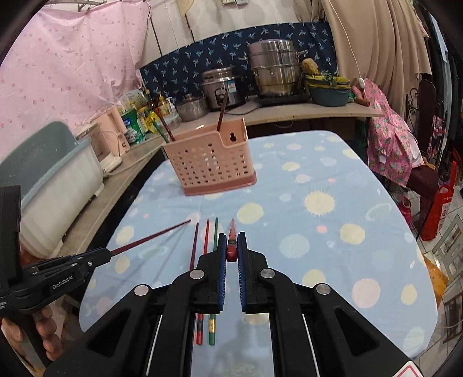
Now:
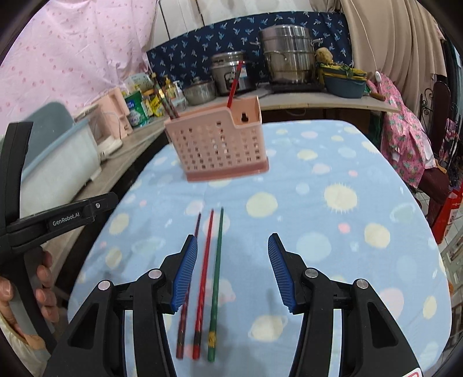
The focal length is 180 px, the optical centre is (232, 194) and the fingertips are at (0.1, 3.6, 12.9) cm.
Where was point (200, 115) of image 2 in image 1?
[193, 137]
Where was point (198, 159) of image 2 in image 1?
[193, 176]
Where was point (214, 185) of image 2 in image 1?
[208, 198]
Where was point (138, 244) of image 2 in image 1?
[144, 251]
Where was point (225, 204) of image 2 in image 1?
[219, 214]
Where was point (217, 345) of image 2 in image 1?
[216, 330]
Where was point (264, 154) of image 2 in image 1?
[251, 169]
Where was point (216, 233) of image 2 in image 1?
[211, 239]
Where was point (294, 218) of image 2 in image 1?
[278, 223]
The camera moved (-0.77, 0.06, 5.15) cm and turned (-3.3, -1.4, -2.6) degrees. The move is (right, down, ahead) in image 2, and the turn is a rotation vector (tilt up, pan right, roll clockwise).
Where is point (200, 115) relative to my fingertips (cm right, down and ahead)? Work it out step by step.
Same point in image 1: (193, 137)
Lens distortion: too large to triangulate
Estimated depth ~ 29.0 cm
Right of the camera ~ -5.6 cm
Down from the camera ~ -13.9 cm
From the fingertips = (right, down, depth) - fingertips = (-5.6, -13.9, 29.0) - (0.1, 3.6, 12.9) = (-5.7, -17.5, 16.1) cm
Between the fingers? no
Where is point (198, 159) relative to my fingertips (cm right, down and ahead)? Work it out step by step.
Same point in image 1: (193, 176)
Lens distortion: small
With the camera's turn undone = (193, 176) rotated by (3.3, 1.4, 2.6) degrees = (198, 164)
Parallax in y = 164 - 159 = 5 px, too small to triangulate
Estimated depth ~ 36.1 cm
Right of the camera ~ -7.1 cm
Down from the camera ~ -7.2 cm
From the fingertips = (right, down, depth) - fingertips = (-7.1, -7.2, 36.1) - (0.1, 3.6, 12.9) = (-7.2, -10.8, 23.2) cm
Between the fingers? no
